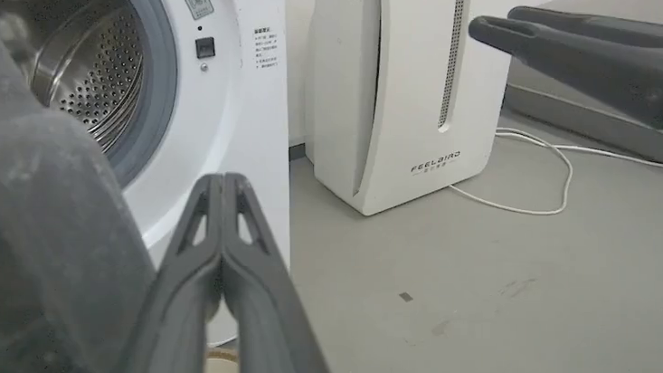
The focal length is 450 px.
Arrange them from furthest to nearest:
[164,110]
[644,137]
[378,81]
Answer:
[644,137] > [378,81] > [164,110]

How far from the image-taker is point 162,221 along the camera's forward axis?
519 millimetres

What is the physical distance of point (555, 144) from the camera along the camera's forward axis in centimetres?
133.1

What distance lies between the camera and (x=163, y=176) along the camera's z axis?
512mm

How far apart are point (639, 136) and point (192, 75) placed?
3.832 ft

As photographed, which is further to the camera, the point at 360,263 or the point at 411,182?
the point at 411,182

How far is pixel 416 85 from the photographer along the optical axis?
898 millimetres

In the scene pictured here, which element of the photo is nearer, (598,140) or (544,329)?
(544,329)

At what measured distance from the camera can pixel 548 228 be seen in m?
1.015

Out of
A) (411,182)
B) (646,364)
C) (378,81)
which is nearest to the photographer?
(646,364)

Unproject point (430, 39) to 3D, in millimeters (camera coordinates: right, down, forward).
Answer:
(179, -274, 866)

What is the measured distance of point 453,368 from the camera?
2.344ft

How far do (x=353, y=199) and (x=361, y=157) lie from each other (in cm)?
10.9

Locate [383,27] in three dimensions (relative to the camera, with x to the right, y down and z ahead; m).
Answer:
(0.090, -0.283, 0.812)

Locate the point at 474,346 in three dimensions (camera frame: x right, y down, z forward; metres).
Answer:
(0.214, 0.246, 0.755)

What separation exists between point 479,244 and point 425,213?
133 mm

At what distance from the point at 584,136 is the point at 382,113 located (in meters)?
0.730

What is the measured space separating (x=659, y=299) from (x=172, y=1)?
2.964 feet

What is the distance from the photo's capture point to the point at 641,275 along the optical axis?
904mm

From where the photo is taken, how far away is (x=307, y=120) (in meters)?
1.205

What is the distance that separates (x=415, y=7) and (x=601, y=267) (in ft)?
1.901

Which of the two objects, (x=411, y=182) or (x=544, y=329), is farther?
(x=411, y=182)

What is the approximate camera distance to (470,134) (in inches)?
41.99
